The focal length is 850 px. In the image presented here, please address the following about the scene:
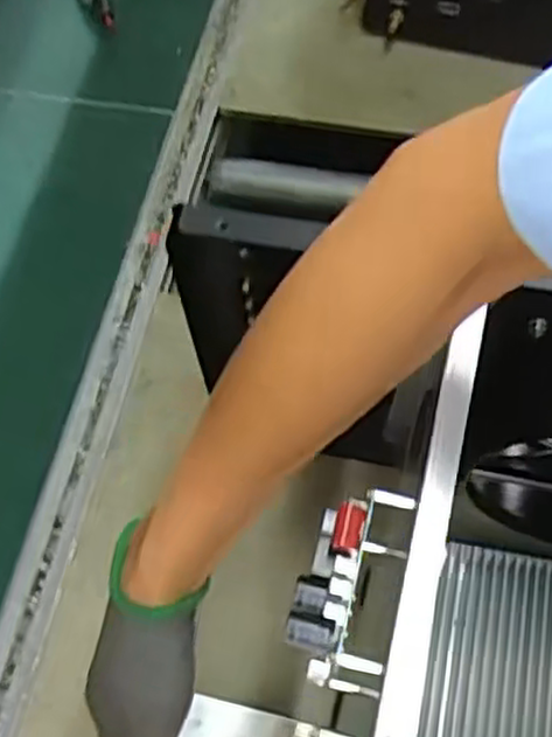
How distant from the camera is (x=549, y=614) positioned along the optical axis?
1.802ft

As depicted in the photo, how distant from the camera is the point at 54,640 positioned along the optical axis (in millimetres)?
650

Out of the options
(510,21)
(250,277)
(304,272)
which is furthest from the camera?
(510,21)

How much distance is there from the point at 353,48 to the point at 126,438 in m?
0.503

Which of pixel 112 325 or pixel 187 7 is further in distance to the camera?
pixel 187 7

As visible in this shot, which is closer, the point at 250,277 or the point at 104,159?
the point at 250,277

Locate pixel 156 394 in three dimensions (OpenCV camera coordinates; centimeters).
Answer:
(-10.4, 2.3, 74.7)

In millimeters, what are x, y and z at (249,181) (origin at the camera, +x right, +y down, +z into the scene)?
(-27, -191, 877)

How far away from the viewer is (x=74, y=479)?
0.718 m

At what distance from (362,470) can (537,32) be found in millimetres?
504

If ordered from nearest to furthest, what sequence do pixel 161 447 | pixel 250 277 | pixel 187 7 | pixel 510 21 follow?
pixel 250 277 < pixel 161 447 < pixel 510 21 < pixel 187 7

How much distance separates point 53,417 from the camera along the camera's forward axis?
0.761 meters

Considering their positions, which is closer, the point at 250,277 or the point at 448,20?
the point at 250,277

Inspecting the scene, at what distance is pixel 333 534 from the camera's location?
413mm

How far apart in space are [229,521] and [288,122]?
0.572m

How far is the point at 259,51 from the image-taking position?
93.6 centimetres

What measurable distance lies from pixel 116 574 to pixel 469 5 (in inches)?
26.74

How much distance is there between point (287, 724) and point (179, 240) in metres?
0.320

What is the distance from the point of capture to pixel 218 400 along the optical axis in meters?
0.394

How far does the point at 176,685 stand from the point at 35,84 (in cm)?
112.7

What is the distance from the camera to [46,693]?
0.632 metres

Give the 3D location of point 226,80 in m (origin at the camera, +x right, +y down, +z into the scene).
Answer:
(-0.051, -0.302, 0.904)

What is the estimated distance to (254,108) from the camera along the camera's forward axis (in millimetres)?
890
